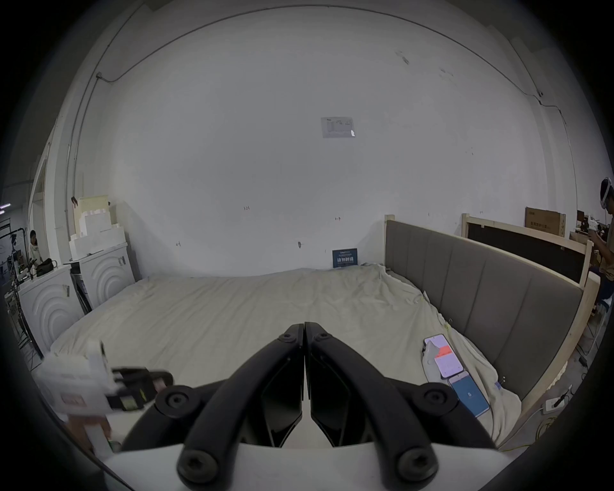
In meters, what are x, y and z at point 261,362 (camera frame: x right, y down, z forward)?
(-0.019, 0.048, 0.064)

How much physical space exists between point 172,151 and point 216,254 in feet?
3.037

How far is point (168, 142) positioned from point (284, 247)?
131.2 centimetres

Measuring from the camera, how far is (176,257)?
4.086ft

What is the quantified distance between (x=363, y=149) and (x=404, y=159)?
32.5 cm

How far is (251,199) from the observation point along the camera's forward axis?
116.3 cm

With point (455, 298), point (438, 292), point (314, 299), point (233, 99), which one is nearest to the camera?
point (455, 298)

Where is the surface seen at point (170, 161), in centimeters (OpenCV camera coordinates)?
(-107.8, -66.8, 107.0)

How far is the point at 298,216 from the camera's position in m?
1.194

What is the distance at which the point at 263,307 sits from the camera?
782 mm

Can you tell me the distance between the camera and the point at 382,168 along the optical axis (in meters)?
1.122

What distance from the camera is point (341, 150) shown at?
43.10 inches

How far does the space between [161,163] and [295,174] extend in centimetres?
113.3

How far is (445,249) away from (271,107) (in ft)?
4.328

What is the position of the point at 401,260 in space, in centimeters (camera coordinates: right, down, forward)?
(50.8, 7.9, 89.5)

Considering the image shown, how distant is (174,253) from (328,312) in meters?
1.304

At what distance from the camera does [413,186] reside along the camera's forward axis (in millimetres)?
1146

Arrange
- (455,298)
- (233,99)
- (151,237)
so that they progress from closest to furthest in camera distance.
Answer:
(455,298)
(233,99)
(151,237)

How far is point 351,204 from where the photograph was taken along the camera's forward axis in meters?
1.180

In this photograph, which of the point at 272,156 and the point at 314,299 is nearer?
the point at 314,299

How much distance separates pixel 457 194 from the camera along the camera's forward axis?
115.1cm

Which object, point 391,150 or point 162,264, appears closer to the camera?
point 391,150
